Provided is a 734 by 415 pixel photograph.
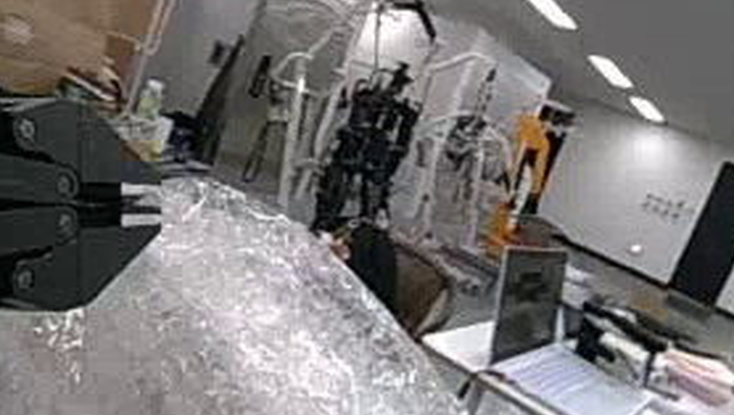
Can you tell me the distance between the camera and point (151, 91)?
1646 mm

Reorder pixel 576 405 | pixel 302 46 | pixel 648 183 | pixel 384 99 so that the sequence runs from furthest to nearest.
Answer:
1. pixel 648 183
2. pixel 302 46
3. pixel 384 99
4. pixel 576 405

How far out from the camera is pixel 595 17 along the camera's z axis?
5377mm

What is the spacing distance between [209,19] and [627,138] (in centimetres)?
616.7

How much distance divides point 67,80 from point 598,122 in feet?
27.085

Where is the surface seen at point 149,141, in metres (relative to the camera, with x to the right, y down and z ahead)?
(-0.568, -0.173, 1.522)

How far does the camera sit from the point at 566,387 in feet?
3.622

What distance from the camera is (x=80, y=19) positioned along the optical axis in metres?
1.749

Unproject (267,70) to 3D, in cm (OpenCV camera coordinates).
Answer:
(-83.0, -116.1, 486.7)

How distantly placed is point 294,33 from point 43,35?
3.404m

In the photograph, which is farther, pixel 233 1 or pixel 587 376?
pixel 233 1

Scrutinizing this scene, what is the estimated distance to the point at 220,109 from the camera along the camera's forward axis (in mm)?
4828

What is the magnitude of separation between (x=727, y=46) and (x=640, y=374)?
4739 mm

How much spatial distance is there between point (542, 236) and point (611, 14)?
2.275m

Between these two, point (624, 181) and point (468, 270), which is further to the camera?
point (624, 181)

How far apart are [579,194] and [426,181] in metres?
4.577

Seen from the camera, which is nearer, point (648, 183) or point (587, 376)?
point (587, 376)

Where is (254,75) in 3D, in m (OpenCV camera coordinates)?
(-0.927, -1.099, 4.794)

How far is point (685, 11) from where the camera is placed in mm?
4469

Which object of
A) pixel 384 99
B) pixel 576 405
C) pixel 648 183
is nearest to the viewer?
pixel 576 405

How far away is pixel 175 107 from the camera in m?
5.627

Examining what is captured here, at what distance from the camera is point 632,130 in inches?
330.94

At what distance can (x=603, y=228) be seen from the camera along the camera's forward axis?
8498 mm
